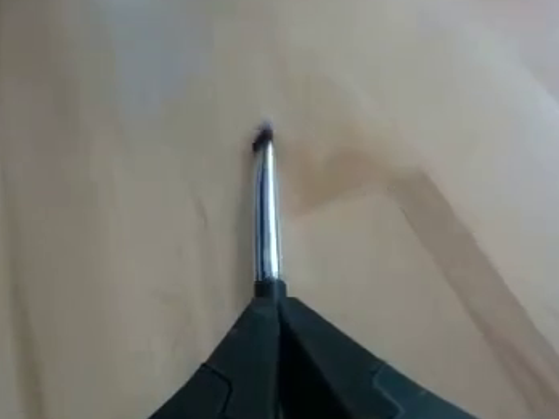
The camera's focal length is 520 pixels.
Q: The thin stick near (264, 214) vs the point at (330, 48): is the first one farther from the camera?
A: no
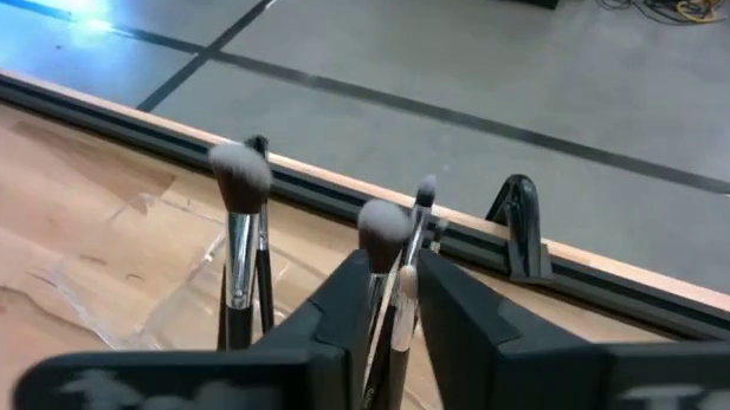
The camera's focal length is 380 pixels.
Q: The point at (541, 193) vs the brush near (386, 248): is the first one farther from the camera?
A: yes
